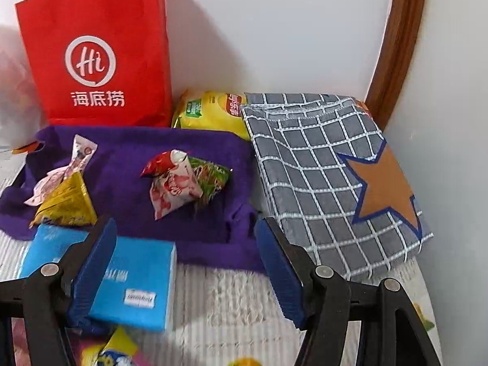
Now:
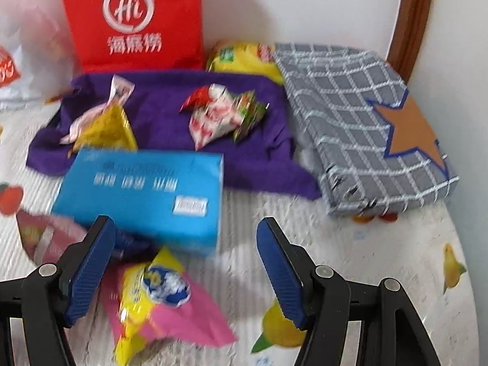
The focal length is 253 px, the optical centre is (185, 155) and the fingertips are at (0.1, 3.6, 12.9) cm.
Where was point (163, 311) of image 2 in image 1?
out of view
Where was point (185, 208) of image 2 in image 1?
[134, 300]
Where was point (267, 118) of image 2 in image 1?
[229, 186]
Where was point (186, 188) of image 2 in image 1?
[137, 279]
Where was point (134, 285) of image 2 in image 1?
out of view
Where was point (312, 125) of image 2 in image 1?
[274, 200]
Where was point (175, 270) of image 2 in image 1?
[127, 354]
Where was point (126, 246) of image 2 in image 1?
[84, 326]
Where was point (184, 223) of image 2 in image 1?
[134, 313]
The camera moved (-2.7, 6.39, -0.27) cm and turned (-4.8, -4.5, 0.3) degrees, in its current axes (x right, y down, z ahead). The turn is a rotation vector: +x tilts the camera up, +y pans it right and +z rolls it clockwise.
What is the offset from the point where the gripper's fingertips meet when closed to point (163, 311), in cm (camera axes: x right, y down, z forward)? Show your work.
In image 1: out of view, so can't triangulate
Depth: about 13.8 cm
Right of the camera: about -1.4 cm
Down from the camera: about 9.9 cm
From the fingertips = (right, down, depth) - fingertips = (-1.4, 9.9, 13.8) - (0.1, 3.6, 12.9) = (-1.5, 6.3, 0.9) cm
If I closed now, would that point be between the fingertips? no
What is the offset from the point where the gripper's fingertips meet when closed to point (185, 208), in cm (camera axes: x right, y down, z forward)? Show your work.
In image 1: (134, 300)
Lens distortion: too large to triangulate
Depth: about 20.0 cm
Right of the camera = (x - centre x) * depth / focal length = (185 - 185) * 20.0 / 253 = 0.0 cm
Down from the camera = (y - centre y) * depth / focal length = (208 - 155) * 20.0 / 253 = 4.2 cm
From the fingertips = (right, down, depth) - fingertips = (0.0, 4.2, 20.0) - (0.1, 3.6, 12.9) = (-0.1, 0.6, 7.1) cm
If I closed now, would that point be between the fingertips? no
